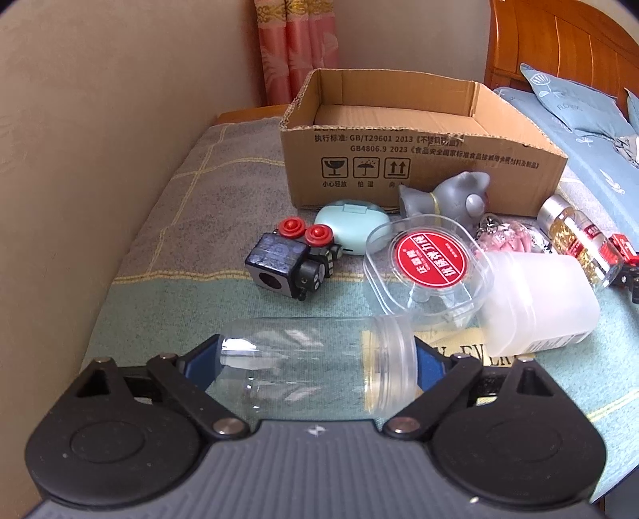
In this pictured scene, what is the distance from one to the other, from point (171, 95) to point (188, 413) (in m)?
0.390

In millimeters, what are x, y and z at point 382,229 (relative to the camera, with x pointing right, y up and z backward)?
(42, 24, -184)

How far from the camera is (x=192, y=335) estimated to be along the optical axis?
18.8 centimetres

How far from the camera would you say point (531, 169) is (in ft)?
0.634

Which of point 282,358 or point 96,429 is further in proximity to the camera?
point 282,358

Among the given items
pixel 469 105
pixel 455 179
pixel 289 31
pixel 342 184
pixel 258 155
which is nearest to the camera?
pixel 455 179

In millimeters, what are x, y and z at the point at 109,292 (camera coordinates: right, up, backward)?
(-184, -21, -219)

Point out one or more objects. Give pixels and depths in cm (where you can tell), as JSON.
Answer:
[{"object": "clear plastic jar", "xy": [315, 359]}, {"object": "mint case", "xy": [352, 220], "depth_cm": 21.7}, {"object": "black toy train", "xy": [288, 263], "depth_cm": 18.7}, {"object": "open cardboard box", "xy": [399, 168], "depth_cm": 21.4}, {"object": "white bottle", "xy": [538, 300], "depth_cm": 13.5}, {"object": "red-labelled clear tub", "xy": [427, 263]}]

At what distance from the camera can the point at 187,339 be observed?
0.186m

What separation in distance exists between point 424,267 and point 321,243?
6.9cm

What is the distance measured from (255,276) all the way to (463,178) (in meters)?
0.164

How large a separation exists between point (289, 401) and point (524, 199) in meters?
0.254

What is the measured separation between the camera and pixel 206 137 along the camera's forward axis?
384 millimetres

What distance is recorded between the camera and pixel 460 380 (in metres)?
0.076

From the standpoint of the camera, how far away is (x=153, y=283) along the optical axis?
218 millimetres

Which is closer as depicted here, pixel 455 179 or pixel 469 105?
pixel 455 179

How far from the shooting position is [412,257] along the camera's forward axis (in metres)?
0.166

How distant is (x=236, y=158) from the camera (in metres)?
0.321
